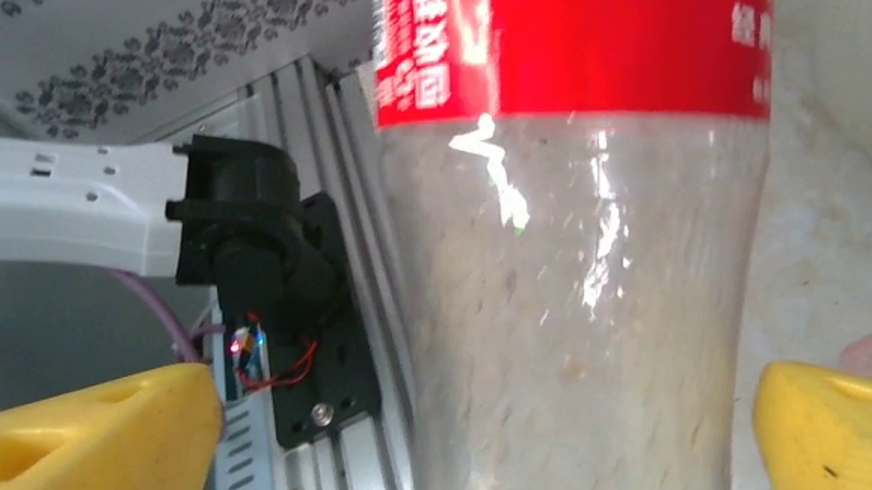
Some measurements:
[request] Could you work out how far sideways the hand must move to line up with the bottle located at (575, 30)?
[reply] Right: 0.4in
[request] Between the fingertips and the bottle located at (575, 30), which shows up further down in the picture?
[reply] The fingertips
